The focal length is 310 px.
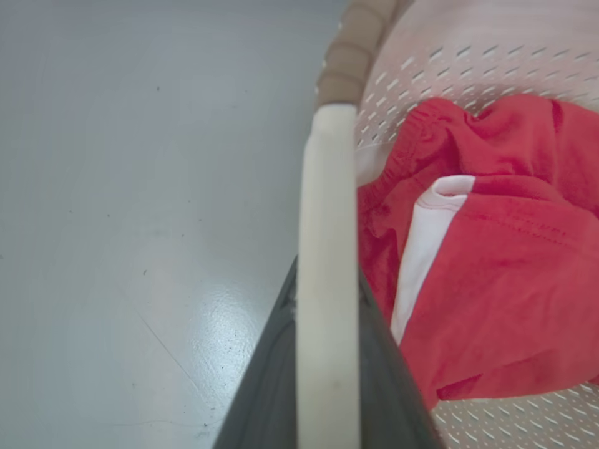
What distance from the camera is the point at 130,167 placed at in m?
0.22

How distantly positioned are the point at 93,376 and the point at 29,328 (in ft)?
0.18

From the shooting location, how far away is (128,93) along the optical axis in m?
0.22

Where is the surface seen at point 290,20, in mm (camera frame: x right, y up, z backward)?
(-7, 153, -220)

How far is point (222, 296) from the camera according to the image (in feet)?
0.72

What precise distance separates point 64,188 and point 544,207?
28.6cm

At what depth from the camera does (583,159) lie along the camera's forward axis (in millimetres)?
139

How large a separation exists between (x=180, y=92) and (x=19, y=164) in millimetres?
120

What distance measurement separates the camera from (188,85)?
0.724 feet

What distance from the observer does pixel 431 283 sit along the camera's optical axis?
0.14 m

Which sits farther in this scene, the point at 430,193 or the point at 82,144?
the point at 82,144

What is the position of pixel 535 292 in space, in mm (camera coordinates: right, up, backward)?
(107, -31, -126)

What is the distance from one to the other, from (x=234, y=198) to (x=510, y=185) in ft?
0.56

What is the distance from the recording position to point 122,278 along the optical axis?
0.22 metres

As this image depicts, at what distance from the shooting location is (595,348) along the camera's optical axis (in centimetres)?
13.3

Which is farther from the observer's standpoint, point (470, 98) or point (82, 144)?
point (82, 144)
